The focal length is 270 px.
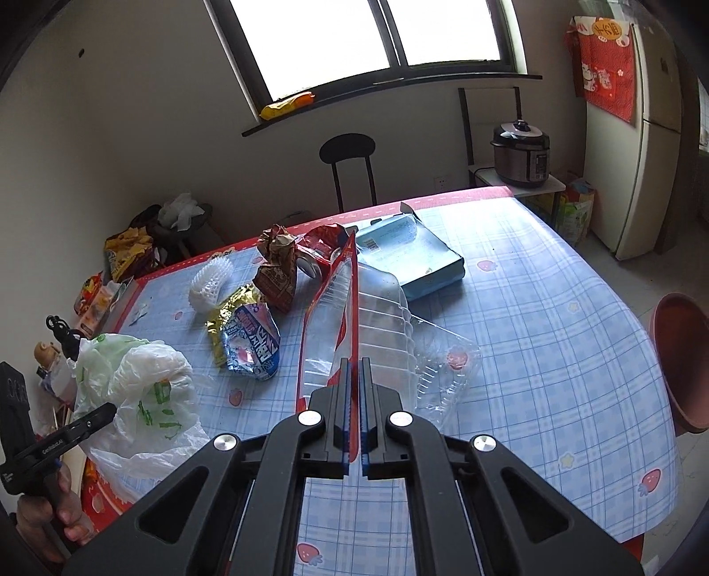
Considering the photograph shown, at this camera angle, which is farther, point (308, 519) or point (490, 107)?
point (490, 107)

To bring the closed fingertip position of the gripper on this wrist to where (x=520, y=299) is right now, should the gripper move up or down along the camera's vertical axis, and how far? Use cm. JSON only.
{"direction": "up", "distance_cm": 3.1}

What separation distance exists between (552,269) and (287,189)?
48.56 inches

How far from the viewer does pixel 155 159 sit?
1017 mm

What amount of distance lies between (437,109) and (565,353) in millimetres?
1237

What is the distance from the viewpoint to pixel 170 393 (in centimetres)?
19.9

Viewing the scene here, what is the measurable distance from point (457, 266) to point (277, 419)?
0.30m

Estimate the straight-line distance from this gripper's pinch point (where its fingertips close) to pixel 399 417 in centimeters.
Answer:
5.4

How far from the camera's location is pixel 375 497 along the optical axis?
210mm

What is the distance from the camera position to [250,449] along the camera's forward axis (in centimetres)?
6.8

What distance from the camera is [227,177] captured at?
46.17 inches

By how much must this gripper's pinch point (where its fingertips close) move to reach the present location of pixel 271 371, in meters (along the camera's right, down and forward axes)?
(-0.108, 0.064, 0.209)

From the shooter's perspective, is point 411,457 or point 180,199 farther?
point 180,199

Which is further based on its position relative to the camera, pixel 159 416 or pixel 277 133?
pixel 277 133

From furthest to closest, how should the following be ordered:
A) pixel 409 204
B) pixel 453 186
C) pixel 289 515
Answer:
pixel 453 186 > pixel 409 204 > pixel 289 515

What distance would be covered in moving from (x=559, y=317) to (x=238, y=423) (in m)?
0.43

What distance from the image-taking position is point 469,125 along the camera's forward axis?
1072 mm

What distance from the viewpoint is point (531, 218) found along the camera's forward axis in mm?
391

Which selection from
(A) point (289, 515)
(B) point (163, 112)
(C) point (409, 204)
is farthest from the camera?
(B) point (163, 112)

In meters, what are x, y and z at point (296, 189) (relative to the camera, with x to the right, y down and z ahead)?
(-0.281, -0.524, 1.273)

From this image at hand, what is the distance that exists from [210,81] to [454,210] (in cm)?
121.3

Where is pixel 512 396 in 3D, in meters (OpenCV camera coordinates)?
(0.166, 0.106, 0.235)

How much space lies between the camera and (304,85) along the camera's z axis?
3.340 feet

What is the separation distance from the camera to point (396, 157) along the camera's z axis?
1.20 m

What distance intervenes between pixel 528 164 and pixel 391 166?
26.11 inches

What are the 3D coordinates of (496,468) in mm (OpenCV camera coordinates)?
(37, 45, 53)

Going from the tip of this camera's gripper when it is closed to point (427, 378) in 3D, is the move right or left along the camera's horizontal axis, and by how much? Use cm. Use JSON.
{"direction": "right", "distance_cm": 8.1}
